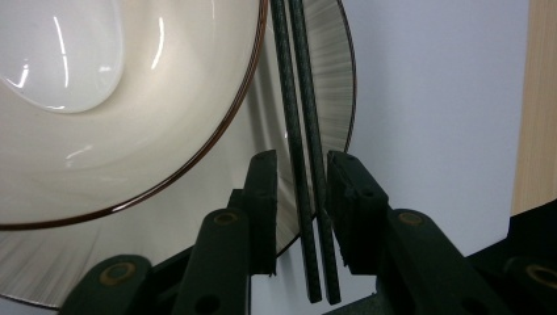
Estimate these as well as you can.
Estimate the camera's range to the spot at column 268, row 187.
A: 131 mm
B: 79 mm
B
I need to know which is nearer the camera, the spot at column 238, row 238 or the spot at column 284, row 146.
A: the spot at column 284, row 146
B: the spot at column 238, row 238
B
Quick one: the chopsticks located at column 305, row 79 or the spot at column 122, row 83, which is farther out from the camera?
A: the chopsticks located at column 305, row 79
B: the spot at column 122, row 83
B
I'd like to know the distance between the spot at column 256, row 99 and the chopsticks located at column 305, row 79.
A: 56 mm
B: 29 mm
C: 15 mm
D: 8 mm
A
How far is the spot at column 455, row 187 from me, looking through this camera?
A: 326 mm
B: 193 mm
B
